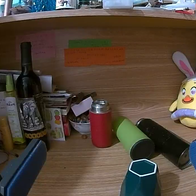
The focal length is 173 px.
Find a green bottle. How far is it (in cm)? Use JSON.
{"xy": [132, 137], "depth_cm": 41.3}
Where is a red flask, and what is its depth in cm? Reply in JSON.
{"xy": [100, 124], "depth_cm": 45.1}
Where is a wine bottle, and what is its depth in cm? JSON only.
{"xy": [30, 95], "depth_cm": 38.4}
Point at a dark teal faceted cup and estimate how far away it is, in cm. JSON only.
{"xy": [140, 188], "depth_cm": 22.9}
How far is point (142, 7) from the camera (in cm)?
36.4
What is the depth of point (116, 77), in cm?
61.2
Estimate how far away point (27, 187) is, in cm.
7.4
